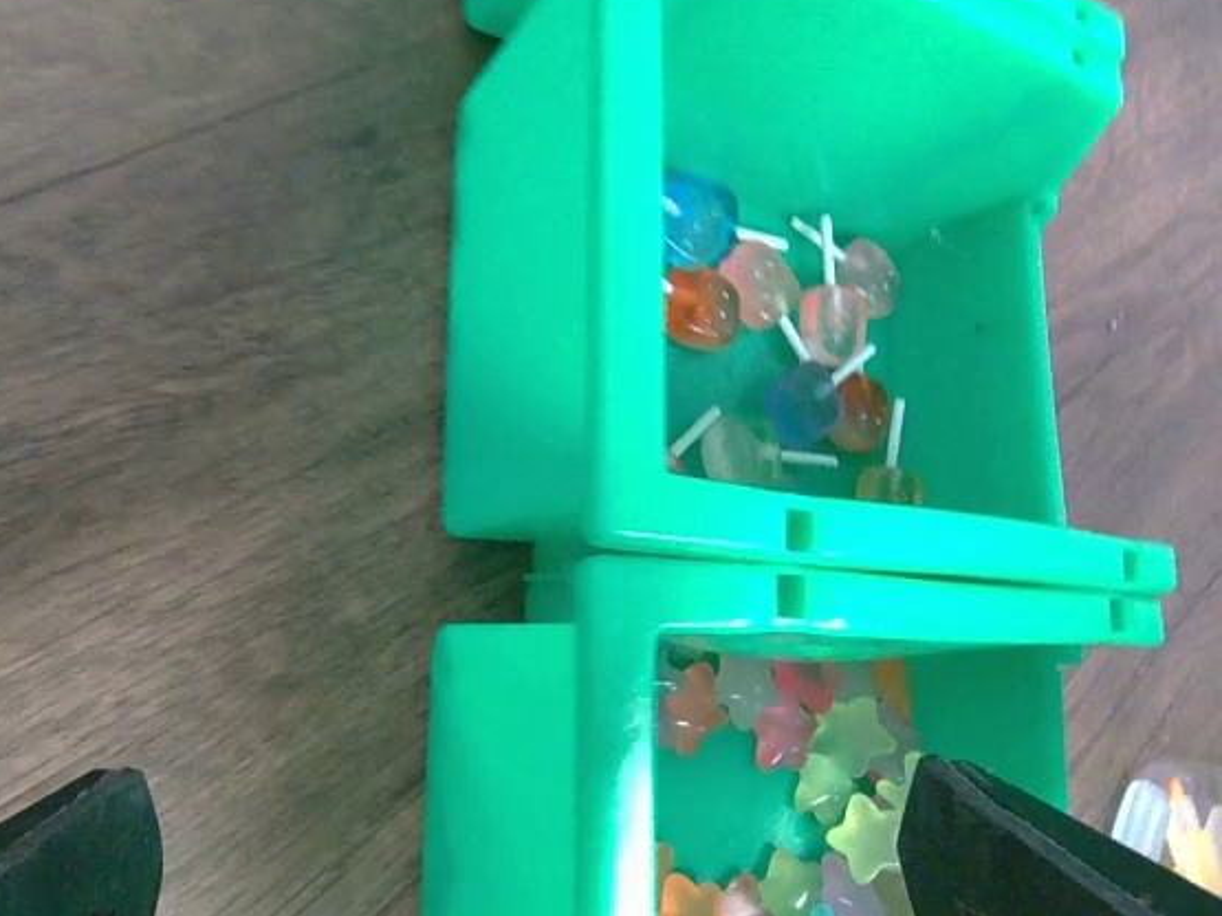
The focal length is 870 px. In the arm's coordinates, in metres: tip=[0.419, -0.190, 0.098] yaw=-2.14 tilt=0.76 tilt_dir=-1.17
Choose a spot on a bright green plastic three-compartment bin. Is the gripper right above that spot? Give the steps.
Bright green plastic three-compartment bin: pixel (921, 104)
Going straight down, the gripper lands at: (322, 743)
Error right in the image ≈ 0.118 m
Error up in the image ≈ 0.141 m
Image right, in the arm's axes = (cos(yaw), sin(yaw)) = (cos(-2.14), sin(-2.14)) = (-0.539, -0.842)
Image up, in the arm's axes = (-sin(yaw), cos(yaw)) = (0.842, -0.539)
Move = error right · image right + error up · image up = 0.118 · (-0.539, -0.842) + 0.141 · (0.842, -0.539) = (0.055, -0.175) m
New position = tip + move = (0.419, -0.190) + (0.055, -0.175) = (0.474, -0.365) m
Distance to move = √(0.055² + (-0.175)²) = 0.183 m
Lined up (within 0.02 m)? 0.183 ≥ 0.02, so no
